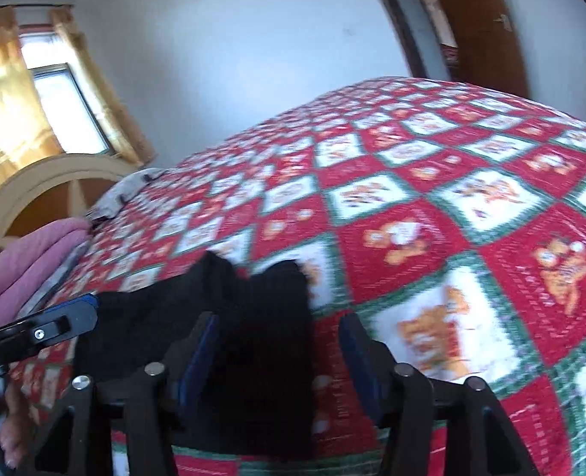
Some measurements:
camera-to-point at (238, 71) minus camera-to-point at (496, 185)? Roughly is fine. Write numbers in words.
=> One hundred seventy-six centimetres
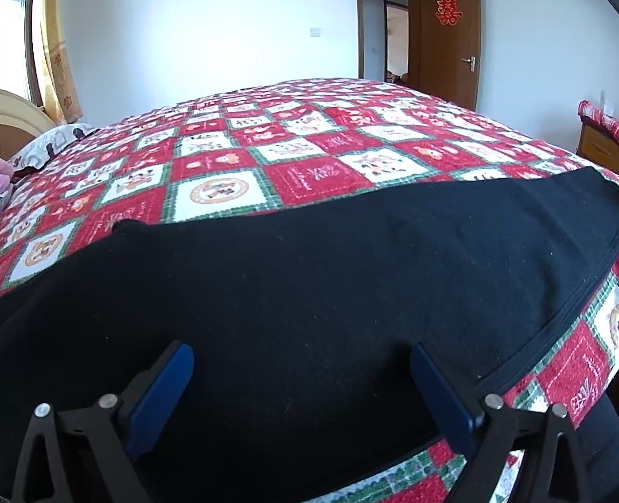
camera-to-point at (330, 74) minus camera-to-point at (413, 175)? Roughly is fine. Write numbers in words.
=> One hundred ninety centimetres
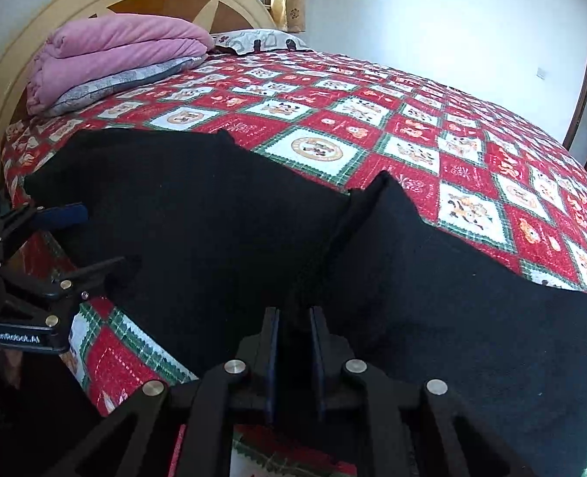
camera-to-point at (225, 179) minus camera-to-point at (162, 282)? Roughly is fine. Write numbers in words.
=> Four centimetres
